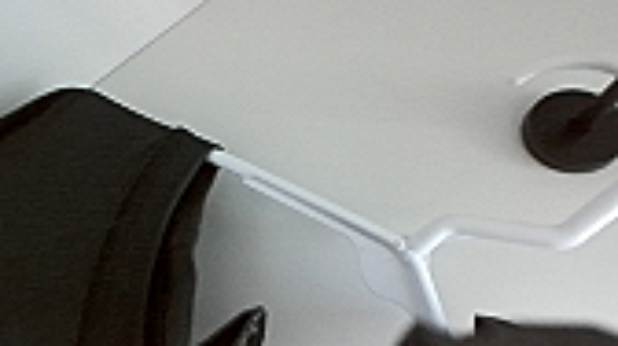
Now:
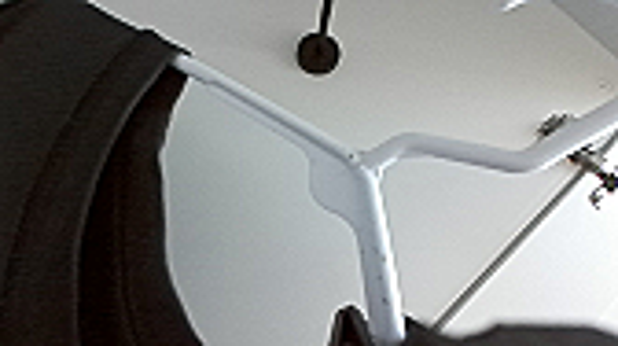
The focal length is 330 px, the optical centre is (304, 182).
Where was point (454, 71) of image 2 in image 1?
out of view
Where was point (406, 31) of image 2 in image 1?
out of view
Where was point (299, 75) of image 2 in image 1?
[507, 154]
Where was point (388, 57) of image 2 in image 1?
out of view
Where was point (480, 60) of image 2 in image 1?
out of view
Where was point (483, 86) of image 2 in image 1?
out of view
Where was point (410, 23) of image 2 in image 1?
out of view
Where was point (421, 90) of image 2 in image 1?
out of view
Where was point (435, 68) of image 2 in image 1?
out of view
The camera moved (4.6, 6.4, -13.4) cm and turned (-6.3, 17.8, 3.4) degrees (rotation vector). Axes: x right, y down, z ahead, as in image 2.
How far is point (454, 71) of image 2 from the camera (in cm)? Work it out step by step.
Same point in image 1: out of view, so can't triangulate
Depth by eye ≈ 30.2 cm
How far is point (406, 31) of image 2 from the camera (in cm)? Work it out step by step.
Same point in image 1: out of view, so can't triangulate
Depth by eye ≈ 30.8 cm
